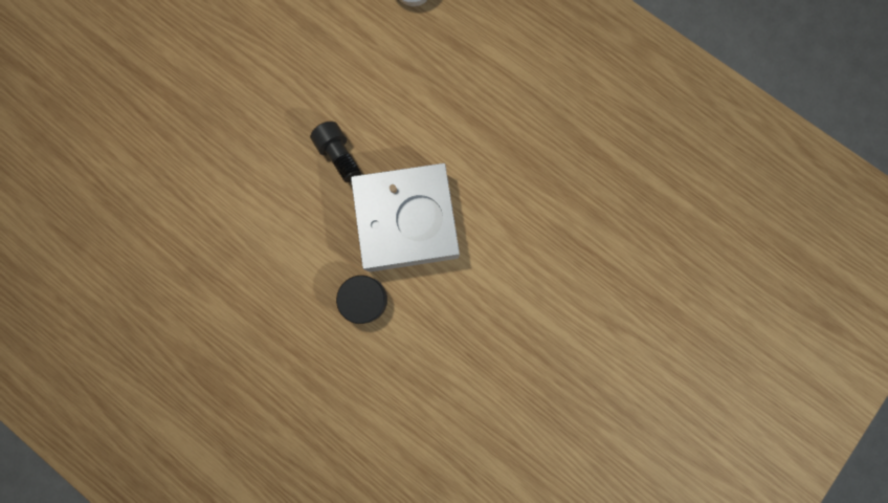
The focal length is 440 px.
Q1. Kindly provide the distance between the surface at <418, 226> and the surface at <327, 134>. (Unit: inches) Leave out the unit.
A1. 5

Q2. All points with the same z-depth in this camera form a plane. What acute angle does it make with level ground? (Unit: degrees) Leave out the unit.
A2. 8

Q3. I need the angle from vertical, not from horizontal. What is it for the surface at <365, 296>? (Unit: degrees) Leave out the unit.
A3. 90

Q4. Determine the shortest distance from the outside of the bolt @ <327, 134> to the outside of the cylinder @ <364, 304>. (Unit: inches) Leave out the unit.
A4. 4

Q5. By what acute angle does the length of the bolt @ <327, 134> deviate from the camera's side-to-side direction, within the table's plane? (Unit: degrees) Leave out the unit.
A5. 58

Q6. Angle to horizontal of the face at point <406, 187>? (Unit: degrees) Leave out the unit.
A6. 0

